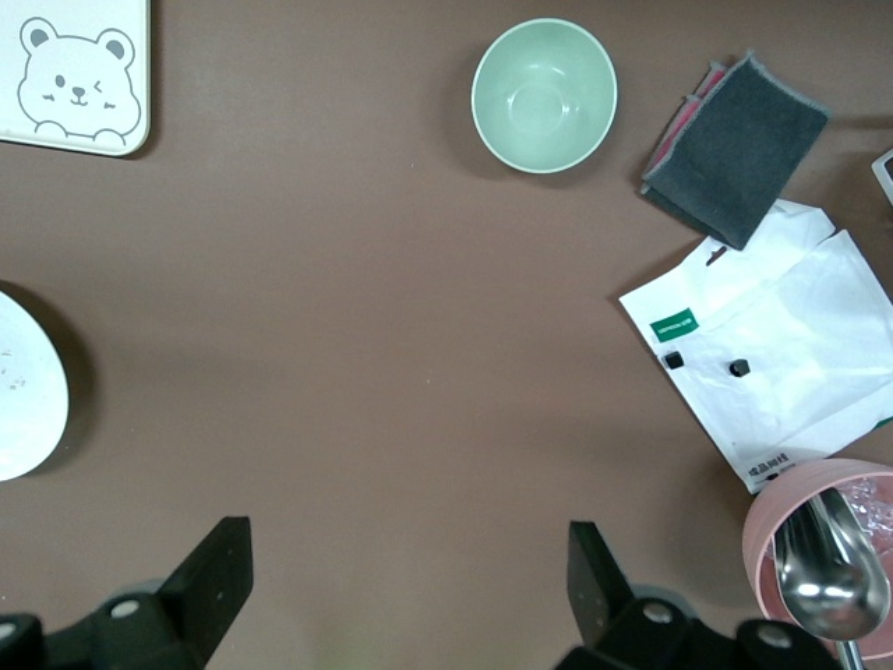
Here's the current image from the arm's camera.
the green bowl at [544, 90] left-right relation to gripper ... Right
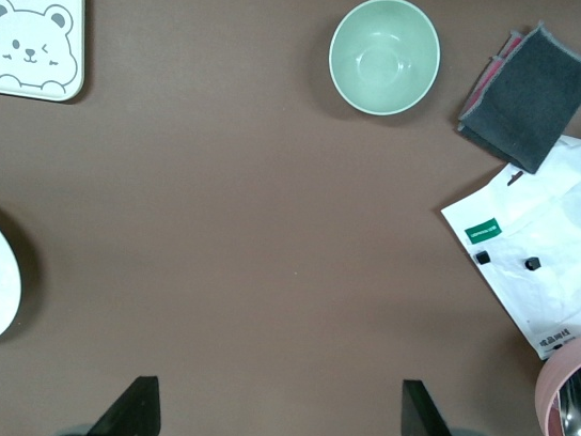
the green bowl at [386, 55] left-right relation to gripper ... Right
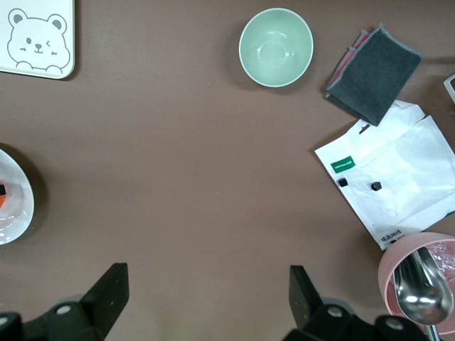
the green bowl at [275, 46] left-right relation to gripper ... Right
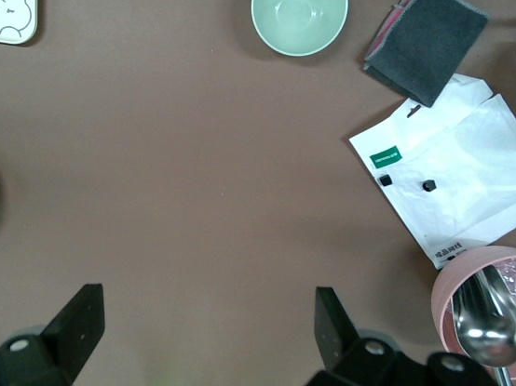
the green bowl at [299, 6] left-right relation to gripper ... Right
